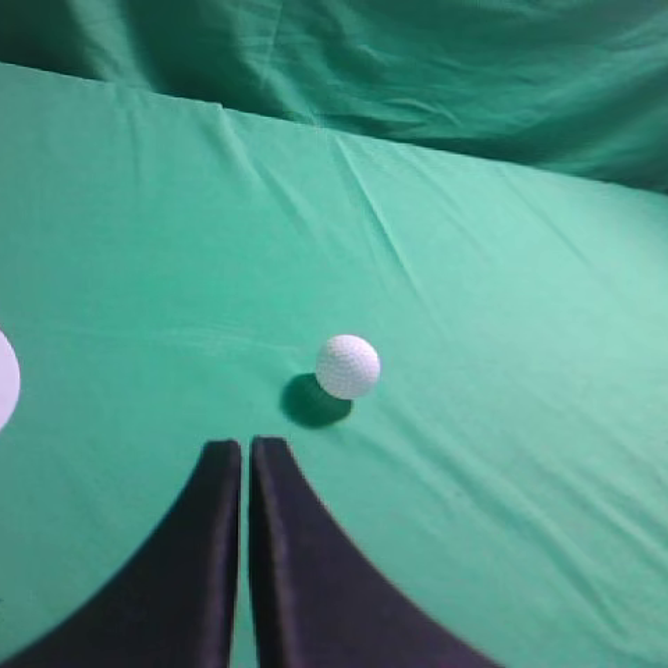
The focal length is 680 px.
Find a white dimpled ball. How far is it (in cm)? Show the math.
Pixel: (347, 369)
Opposite edges: (324, 344), (369, 390)
Size in pixels = √((369 − 324)² + (390 − 344)²) = 64 px
Physical size ≈ 3.8 cm
Depth = focal length × physical size ÷ size in pixels = 680 × 3.8 ÷ 64 = 40.4 cm
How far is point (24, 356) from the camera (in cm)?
38.6
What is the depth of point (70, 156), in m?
0.561
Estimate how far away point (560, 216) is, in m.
0.757
